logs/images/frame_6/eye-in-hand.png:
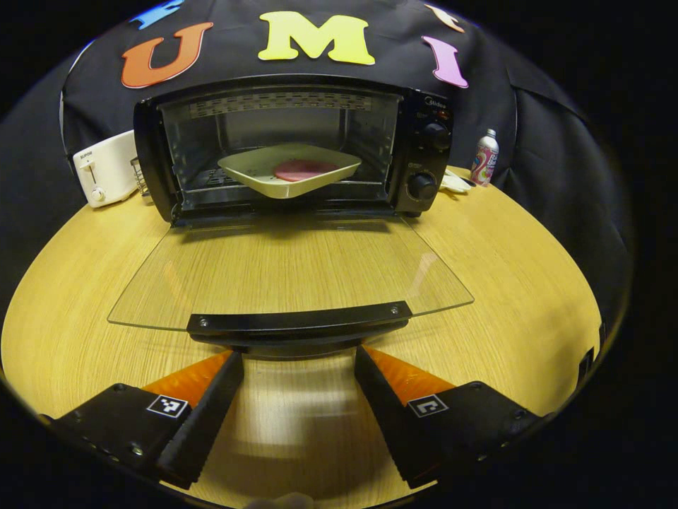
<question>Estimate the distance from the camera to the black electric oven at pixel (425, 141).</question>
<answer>7.6in or so.</answer>
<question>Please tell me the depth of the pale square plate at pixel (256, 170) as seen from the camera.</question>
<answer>About 9.1in from the camera.</answer>
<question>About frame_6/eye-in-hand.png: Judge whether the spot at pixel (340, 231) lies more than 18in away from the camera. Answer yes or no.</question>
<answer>no</answer>
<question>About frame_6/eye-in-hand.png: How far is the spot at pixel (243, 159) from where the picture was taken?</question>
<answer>It's 9.6in away.</answer>
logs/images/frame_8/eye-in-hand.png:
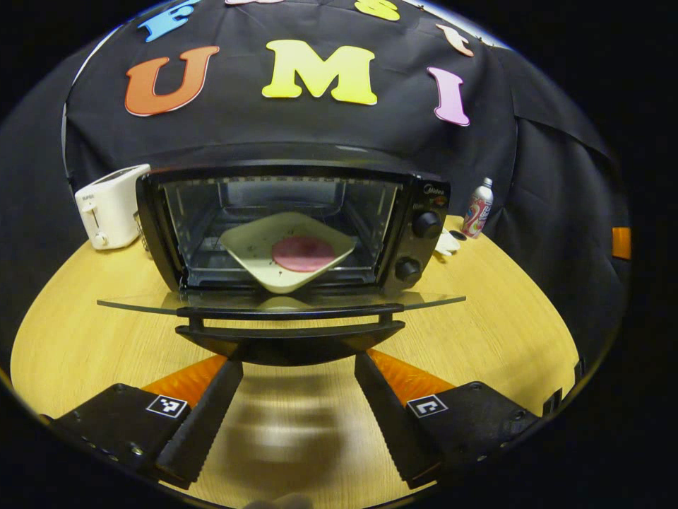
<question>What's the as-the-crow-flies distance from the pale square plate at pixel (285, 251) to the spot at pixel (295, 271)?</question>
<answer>Approximately 1.6in.</answer>
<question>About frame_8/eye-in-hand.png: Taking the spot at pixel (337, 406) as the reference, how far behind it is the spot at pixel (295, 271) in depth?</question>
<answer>Looks like 2.9in.</answer>
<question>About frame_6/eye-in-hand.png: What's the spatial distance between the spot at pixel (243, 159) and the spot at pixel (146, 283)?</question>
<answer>They're about 8.0in apart.</answer>
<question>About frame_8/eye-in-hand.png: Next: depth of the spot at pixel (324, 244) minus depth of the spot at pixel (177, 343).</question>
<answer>The spot at pixel (324, 244) is 3.7in farther back.</answer>
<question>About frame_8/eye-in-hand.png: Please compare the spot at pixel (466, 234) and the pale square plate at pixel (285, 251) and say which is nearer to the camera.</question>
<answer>The pale square plate at pixel (285, 251) is closer.</answer>
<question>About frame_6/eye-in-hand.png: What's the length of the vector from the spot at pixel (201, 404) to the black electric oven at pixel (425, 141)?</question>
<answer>Approximately 11.2in.</answer>
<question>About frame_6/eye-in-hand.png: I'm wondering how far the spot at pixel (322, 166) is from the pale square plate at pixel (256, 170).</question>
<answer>Roughly 3.0in in a straight line.</answer>
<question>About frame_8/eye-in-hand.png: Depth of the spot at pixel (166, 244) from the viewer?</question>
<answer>It's 7.7in away.</answer>
